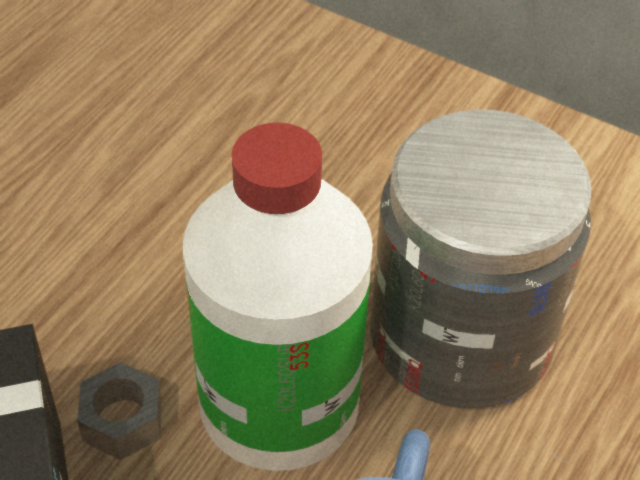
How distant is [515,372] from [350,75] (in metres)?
0.221

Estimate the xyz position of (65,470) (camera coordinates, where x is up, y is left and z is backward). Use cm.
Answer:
(-9.2, 10.1, -47.3)

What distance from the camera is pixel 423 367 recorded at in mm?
488

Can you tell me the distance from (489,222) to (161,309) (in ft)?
0.566

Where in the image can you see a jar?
(477, 256)

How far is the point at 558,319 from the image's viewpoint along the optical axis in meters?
0.478

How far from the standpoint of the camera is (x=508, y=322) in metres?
0.455

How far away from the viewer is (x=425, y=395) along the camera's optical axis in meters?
0.501

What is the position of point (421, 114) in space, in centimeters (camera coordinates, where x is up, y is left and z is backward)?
(6.6, -5.3, -62.3)

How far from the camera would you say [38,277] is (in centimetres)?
54.8

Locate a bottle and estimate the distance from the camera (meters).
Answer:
[278,303], 0.405 meters

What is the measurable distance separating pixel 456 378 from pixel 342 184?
0.465 feet

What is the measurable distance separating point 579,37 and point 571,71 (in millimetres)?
27

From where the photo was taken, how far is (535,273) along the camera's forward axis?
0.442m

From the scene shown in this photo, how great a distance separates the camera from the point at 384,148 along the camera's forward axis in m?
0.606

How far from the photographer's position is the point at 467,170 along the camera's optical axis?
45.2 centimetres

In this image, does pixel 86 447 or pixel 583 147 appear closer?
pixel 86 447

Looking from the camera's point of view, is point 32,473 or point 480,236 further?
point 480,236

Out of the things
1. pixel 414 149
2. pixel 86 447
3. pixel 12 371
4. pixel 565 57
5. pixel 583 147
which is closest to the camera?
pixel 12 371
